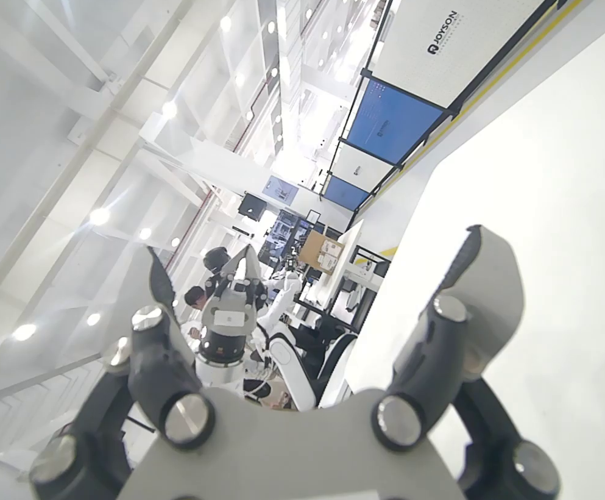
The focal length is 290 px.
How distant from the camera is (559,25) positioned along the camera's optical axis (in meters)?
1.660

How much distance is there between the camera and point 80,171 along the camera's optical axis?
16.286 feet

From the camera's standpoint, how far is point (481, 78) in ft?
7.900

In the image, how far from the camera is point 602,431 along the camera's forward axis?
17.5 centimetres

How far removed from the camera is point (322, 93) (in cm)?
649.9

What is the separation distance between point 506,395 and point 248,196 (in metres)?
5.589

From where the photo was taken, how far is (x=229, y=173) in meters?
5.451

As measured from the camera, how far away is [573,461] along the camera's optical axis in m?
0.183

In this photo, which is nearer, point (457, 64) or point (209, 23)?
point (457, 64)

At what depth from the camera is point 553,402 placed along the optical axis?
210 mm

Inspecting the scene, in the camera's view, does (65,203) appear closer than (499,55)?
No

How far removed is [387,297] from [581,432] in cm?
44.0

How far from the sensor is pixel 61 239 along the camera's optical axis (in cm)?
482.7

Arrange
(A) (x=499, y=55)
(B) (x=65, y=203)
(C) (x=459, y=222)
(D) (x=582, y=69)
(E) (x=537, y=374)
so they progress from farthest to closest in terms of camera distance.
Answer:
(B) (x=65, y=203) > (A) (x=499, y=55) > (C) (x=459, y=222) > (D) (x=582, y=69) > (E) (x=537, y=374)

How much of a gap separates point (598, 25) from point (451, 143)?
129.5cm

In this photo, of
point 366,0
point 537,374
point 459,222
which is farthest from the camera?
point 366,0

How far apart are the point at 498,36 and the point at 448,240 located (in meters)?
2.639

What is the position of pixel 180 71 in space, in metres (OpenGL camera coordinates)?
(-2.333, 3.485, -5.057)

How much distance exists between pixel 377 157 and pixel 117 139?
477.1 centimetres

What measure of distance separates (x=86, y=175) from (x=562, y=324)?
21.151 feet

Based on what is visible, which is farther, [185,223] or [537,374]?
[185,223]

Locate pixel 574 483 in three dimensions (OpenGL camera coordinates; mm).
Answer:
(169, -143, -178)

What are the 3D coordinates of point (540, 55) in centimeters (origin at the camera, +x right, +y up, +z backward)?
(160.0, 130.4, -172.9)
